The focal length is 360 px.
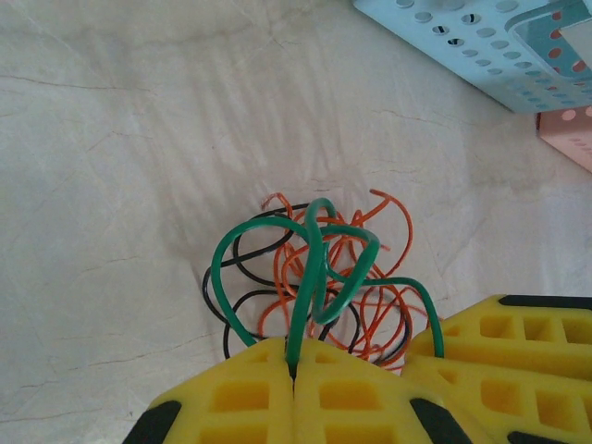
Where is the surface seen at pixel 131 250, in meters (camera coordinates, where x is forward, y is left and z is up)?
(0.122, 0.054, -0.009)

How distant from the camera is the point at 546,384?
3.90 inches

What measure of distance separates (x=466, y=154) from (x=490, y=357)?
16.6 cm

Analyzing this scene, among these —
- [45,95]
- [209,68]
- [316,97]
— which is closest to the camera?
[45,95]

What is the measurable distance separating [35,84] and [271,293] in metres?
0.11

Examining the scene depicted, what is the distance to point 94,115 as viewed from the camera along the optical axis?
115mm

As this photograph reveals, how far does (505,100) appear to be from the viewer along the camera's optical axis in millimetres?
256

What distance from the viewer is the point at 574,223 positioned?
372mm

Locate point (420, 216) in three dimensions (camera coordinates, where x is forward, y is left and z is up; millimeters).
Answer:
(216, -77, 4)

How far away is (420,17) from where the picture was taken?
0.17 metres

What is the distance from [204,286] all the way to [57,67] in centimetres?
8.6

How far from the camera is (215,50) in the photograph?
13.7 centimetres

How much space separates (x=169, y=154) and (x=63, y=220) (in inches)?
1.58

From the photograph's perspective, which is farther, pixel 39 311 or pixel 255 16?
pixel 255 16

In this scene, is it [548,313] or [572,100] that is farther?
[572,100]

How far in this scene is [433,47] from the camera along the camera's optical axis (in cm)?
19.6

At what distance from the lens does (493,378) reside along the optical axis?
10.5 cm
